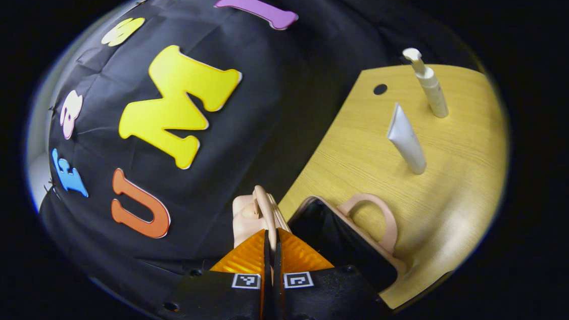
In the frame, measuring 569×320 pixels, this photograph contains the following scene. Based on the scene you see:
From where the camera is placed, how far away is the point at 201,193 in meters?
0.407

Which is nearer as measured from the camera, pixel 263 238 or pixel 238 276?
pixel 238 276

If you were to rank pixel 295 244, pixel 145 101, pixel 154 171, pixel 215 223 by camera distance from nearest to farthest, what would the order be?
pixel 295 244, pixel 145 101, pixel 154 171, pixel 215 223

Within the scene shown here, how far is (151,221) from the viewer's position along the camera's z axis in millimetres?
383

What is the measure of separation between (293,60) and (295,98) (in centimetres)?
12.4

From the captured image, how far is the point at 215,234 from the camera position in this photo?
18.20 inches

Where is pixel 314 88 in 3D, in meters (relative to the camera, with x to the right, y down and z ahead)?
(0.086, -0.222, 0.397)

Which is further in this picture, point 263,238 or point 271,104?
point 271,104

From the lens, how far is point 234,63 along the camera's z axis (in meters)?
0.319

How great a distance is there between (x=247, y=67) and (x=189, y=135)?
244 millimetres

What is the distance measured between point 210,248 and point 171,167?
15.03 inches

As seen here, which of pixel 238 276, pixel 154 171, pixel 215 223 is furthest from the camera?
pixel 215 223

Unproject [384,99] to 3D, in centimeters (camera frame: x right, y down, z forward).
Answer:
(28.7, -19.1, 35.9)

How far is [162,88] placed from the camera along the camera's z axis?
0.938 feet

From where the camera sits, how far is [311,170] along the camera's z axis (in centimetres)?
49.1

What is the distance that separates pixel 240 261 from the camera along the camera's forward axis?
0.080 m

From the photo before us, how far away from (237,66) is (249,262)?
426mm

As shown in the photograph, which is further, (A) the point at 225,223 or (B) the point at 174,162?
(A) the point at 225,223

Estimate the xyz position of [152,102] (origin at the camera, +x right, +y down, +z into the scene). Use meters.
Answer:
(-0.344, -0.175, 0.289)

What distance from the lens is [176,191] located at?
384 millimetres

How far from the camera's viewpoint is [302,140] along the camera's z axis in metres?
0.438

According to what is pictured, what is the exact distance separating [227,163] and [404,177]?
16.27 inches

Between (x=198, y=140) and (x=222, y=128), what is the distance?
72 millimetres
